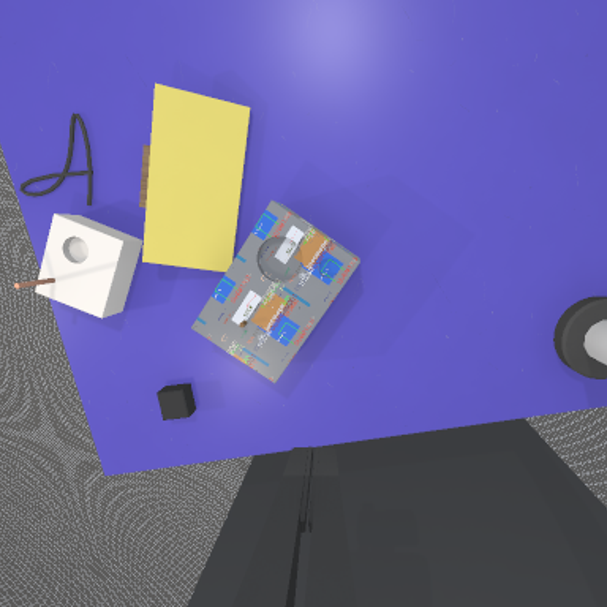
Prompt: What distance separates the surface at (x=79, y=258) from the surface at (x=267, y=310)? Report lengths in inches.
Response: around 9 in

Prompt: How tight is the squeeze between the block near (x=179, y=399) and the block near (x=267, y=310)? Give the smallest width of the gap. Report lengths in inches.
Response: around 3 in

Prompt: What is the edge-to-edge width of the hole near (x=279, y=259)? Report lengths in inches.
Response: around 2 in

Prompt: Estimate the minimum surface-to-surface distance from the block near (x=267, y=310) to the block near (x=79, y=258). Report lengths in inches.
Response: around 4 in

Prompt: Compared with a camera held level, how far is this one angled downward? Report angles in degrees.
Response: around 77°

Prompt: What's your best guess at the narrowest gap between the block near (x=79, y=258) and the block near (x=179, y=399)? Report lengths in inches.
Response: around 4 in

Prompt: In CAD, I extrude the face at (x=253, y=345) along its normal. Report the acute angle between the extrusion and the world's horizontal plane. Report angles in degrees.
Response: around 90°

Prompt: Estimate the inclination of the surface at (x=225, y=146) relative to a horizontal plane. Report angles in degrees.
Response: around 19°

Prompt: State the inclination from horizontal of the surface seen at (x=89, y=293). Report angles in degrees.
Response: around 0°

